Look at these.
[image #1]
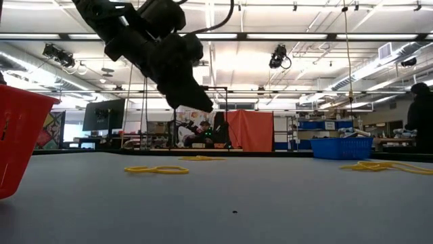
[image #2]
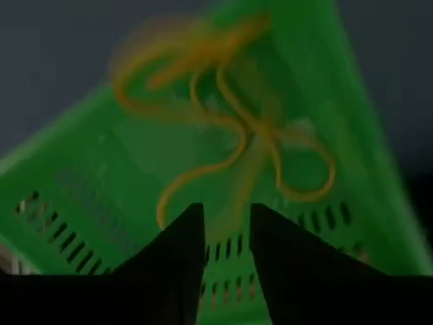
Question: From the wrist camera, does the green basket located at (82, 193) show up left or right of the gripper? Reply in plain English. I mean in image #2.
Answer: The side of the gripper that the green basket located at (82, 193) is on is the left.

